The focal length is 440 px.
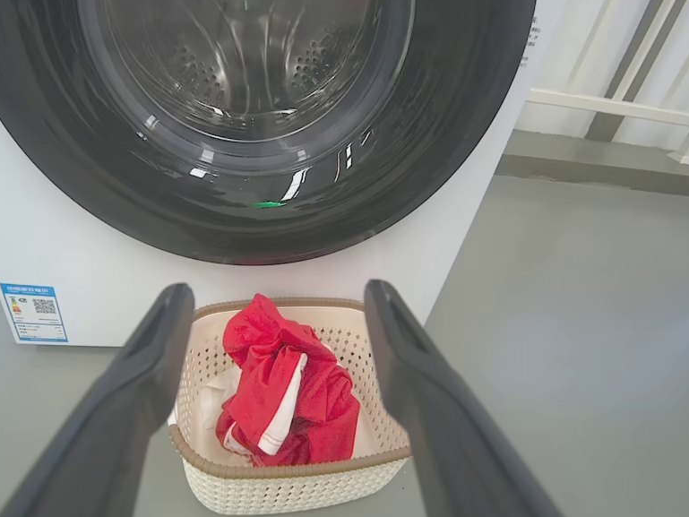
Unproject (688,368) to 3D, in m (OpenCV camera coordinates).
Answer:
(0.582, 0.186, 0.828)

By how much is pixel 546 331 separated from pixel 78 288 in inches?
30.13

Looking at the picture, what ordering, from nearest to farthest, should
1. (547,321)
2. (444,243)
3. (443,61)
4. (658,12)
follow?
1. (443,61)
2. (444,243)
3. (547,321)
4. (658,12)

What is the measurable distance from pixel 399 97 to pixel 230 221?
20.9 centimetres

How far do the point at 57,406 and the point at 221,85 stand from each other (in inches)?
17.53

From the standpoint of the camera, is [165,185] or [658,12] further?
[658,12]

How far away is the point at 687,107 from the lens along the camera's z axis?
1.537 m

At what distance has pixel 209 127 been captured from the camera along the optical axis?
0.447 m

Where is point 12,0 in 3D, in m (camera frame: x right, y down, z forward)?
(-0.266, -0.208, 0.295)

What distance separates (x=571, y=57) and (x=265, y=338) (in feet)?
4.711

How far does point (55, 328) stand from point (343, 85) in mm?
486

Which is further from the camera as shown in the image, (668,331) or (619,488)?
(668,331)

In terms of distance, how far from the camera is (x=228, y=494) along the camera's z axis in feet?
1.346

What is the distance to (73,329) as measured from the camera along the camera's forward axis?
55.0 cm

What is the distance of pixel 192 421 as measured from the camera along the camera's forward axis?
1.650 ft

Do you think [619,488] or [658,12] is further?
[658,12]

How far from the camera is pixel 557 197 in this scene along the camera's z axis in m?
1.317

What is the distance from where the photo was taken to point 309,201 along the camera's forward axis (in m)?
0.453

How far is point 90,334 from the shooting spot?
1.840 ft

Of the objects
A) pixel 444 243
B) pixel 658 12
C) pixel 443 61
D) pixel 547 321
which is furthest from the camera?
pixel 658 12

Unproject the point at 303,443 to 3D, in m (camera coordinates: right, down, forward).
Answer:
(-0.043, 0.191, 0.463)

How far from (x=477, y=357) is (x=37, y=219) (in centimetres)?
66.3

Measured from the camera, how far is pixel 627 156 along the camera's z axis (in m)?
1.537
